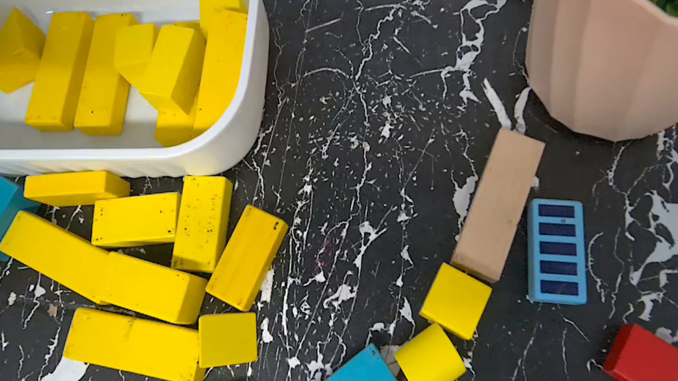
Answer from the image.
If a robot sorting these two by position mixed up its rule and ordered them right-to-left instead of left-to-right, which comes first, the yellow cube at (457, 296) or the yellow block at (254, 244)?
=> The yellow cube
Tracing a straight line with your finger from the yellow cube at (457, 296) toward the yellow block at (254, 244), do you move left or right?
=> Left
